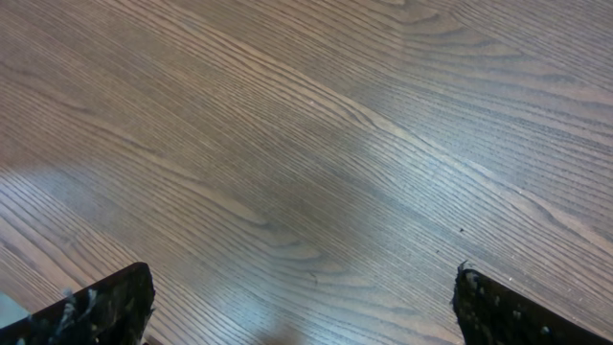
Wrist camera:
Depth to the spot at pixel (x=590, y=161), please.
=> 0.302m or so.
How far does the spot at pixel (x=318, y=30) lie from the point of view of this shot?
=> 0.344m or so.
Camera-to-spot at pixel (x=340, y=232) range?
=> It's 0.337m away.
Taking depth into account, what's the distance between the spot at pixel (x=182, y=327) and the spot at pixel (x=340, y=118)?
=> Roughly 0.303m in a straight line.
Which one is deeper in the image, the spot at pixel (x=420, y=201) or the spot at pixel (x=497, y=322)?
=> I think the spot at pixel (x=420, y=201).
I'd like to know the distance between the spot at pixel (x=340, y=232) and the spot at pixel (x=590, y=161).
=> 0.255m
